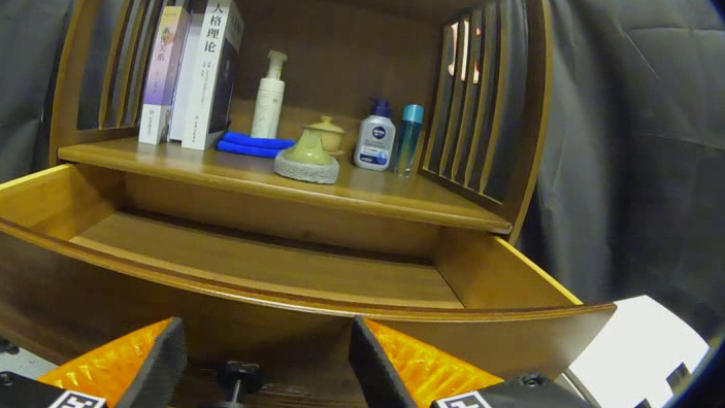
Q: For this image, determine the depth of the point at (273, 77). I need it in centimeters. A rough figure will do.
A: ~51cm
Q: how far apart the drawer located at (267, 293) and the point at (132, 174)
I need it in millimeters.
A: ~383mm
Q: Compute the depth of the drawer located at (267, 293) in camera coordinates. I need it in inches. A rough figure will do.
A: ~6in
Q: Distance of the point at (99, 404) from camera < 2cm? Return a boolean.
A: false
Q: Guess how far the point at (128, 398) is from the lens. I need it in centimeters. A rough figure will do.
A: ~6cm
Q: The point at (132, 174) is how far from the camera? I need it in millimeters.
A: ~397mm
